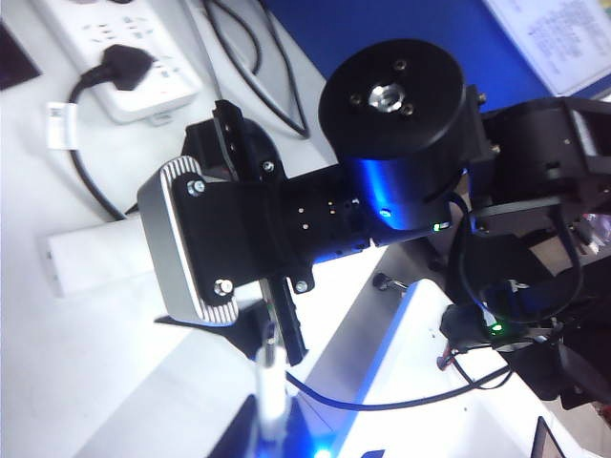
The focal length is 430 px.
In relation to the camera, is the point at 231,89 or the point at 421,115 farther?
the point at 231,89

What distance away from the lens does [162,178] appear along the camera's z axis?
0.569 ft

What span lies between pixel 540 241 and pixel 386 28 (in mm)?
1219

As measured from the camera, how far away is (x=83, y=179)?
0.342 m

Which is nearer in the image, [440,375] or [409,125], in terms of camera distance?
[409,125]

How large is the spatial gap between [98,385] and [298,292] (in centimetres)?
16.8

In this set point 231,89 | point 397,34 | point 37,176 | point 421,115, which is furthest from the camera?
point 397,34

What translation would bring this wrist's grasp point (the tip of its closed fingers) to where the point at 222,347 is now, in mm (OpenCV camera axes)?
(-70, 65, 283)

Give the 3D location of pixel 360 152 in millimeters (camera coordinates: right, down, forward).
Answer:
(19, -32, 178)

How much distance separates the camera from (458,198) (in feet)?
0.657

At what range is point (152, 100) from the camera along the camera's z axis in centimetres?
37.8

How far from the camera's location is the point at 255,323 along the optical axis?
0.835 ft

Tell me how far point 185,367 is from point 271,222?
18.8 cm

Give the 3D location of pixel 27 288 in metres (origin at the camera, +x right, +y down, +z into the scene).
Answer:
(-0.199, 0.041, 0.303)

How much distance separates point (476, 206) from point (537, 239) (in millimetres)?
1488

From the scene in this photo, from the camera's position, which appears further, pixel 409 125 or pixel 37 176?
pixel 37 176

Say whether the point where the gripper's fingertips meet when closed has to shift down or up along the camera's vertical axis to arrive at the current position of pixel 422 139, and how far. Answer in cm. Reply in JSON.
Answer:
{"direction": "up", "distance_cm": 7.3}

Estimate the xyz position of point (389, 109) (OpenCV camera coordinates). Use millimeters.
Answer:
(31, -49, 177)

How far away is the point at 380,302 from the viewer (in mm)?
1563

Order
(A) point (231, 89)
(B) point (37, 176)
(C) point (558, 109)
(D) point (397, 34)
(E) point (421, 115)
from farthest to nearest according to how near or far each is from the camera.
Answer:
1. (D) point (397, 34)
2. (A) point (231, 89)
3. (B) point (37, 176)
4. (C) point (558, 109)
5. (E) point (421, 115)

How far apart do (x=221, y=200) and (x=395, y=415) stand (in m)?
0.427

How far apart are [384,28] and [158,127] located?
345 millimetres

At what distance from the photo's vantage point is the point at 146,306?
1.134ft

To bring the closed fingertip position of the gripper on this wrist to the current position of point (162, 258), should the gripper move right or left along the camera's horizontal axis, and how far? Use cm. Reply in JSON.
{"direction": "left", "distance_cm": 5.4}

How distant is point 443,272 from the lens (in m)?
1.868

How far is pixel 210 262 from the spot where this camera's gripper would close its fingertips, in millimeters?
95

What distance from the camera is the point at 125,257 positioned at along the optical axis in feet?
1.113
